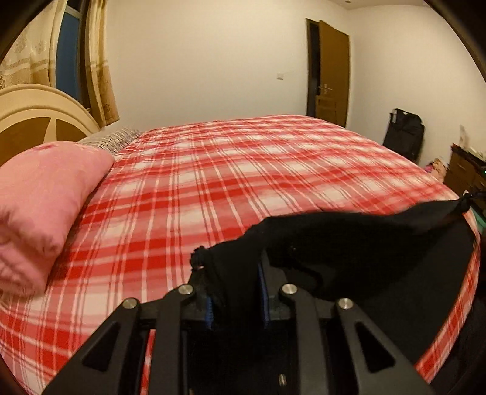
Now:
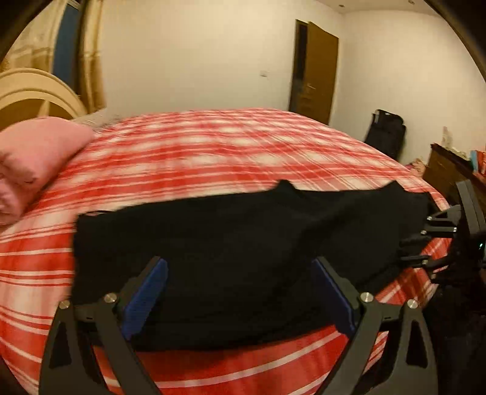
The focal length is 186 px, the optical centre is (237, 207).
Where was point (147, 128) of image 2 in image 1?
[177, 148]
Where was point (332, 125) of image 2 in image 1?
[350, 126]
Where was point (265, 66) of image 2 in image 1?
[280, 68]
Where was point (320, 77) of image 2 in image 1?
[336, 77]
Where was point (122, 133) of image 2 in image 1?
[148, 155]
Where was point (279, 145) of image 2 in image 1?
[334, 172]
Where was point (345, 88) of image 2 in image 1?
[361, 87]
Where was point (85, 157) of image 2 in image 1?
[109, 192]
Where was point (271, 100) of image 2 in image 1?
[290, 103]
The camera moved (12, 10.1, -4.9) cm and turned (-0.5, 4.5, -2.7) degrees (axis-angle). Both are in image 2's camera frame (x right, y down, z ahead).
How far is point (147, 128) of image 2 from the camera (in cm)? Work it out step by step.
In image 1: (177, 148)
Lens distortion: too large to triangulate
Depth: about 70.7 cm
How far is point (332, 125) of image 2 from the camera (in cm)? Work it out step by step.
In image 1: (350, 126)
Lens distortion: too large to triangulate
Depth: about 265.3 cm
